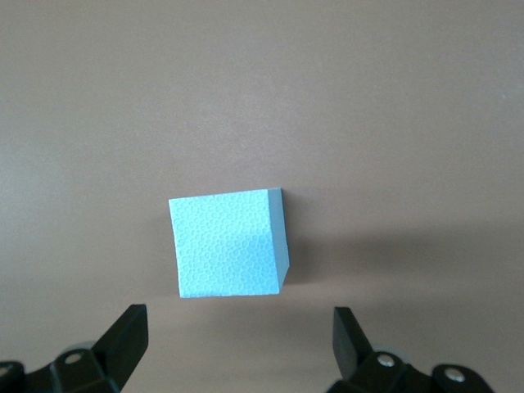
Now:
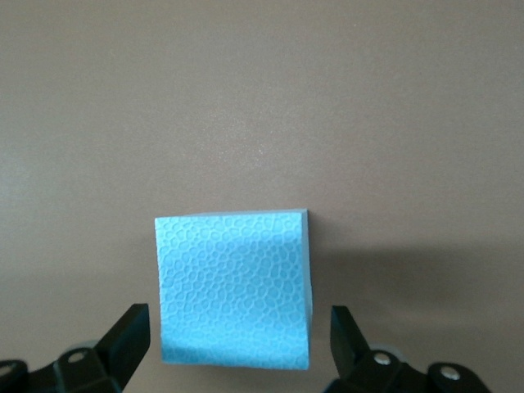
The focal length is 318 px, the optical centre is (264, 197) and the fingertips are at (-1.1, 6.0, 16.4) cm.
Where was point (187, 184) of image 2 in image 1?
[189, 174]
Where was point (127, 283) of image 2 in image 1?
[148, 254]
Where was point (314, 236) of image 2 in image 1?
[288, 208]
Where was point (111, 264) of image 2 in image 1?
[135, 240]
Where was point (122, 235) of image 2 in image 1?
[142, 216]
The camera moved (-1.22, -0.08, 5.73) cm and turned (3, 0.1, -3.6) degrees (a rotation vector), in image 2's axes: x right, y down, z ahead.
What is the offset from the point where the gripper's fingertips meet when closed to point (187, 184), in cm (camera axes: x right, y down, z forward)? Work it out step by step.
Match in image 1: (189, 174)
Lens distortion: small
Without the rotation = (189, 174) rotated by (-3, -0.1, 3.6) degrees = (190, 186)
Disparity in x = 190 - 187 = 3 px, too small to triangulate
Depth by eye ~ 19.2 cm
Right of the camera = (x - centre x) * depth / focal length = (187 - 264) * 19.2 / 318 = -4.6 cm
Down from the camera = (y - centre y) * depth / focal length = (184 - 197) * 19.2 / 318 = -0.8 cm
From the fingertips = (right, down, depth) - fingertips = (-4.6, -0.8, 19.2) - (-1.1, 6.0, 16.4) = (-3.5, -6.8, 2.8) cm
Between the fingers? no
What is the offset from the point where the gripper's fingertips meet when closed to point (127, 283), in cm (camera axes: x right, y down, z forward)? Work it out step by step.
Match in image 1: (148, 254)
Lens distortion: small, but the point shifts too little to triangulate reliably
Depth by eye ~ 19.7 cm
Right of the camera = (x - centre x) * depth / focal length = (127 - 264) * 19.7 / 318 = -8.5 cm
Down from the camera = (y - centre y) * depth / focal length = (283 - 197) * 19.7 / 318 = 5.3 cm
From the fingertips = (right, down, depth) - fingertips = (-8.5, 5.3, 19.7) - (-1.1, 6.0, 16.4) = (-7.4, -0.7, 3.3) cm
Between the fingers? no
